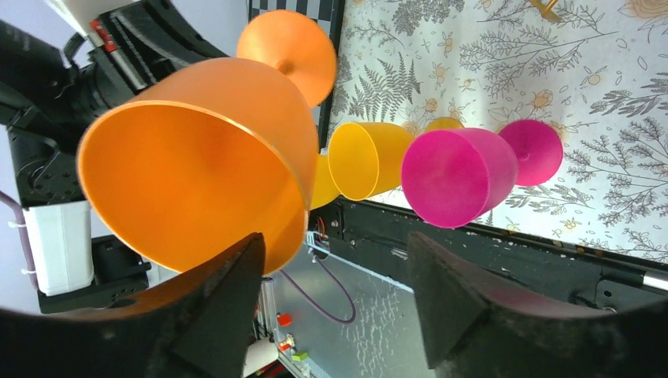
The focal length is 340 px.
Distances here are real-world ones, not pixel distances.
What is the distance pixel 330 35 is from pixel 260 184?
47.0cm

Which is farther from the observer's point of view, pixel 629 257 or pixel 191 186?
pixel 629 257

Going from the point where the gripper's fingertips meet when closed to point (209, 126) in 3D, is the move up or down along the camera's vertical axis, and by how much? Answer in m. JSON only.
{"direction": "up", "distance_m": 0.051}

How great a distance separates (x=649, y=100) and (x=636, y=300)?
0.606ft

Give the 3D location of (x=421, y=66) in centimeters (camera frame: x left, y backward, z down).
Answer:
(-11.6, -46.6, -17.3)

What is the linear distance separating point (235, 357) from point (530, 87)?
39.1cm

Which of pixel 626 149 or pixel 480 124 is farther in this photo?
pixel 480 124

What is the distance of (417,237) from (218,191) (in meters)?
0.10

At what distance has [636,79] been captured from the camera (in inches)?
11.72

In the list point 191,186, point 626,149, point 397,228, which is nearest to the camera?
point 191,186

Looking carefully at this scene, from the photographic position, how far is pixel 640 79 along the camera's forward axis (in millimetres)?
296

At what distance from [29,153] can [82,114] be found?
58mm

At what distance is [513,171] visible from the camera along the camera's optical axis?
27.8 cm

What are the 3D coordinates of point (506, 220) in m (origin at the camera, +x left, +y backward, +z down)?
(-0.208, -0.415, 0.034)

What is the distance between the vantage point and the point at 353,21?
0.55 meters

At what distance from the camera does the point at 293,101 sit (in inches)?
5.62

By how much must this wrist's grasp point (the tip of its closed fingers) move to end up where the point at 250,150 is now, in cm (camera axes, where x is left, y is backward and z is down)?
(4.4, -2.8, -4.0)

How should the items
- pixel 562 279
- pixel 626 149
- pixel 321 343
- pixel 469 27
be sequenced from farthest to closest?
1. pixel 321 343
2. pixel 469 27
3. pixel 562 279
4. pixel 626 149

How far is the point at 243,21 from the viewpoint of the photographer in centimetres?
89.4

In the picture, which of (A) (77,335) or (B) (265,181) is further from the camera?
(B) (265,181)

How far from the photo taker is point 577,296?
0.37 m

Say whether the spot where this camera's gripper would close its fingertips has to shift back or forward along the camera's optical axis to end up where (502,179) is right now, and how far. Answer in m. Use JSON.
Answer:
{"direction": "forward", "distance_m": 0.113}

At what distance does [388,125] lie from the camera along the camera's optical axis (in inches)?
14.60

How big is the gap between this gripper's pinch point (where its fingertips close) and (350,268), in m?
0.55

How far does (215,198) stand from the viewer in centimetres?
16.9

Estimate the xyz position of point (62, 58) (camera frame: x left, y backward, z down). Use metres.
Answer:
(0.222, -0.273, -0.109)

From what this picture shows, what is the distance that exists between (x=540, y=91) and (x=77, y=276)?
1.946ft
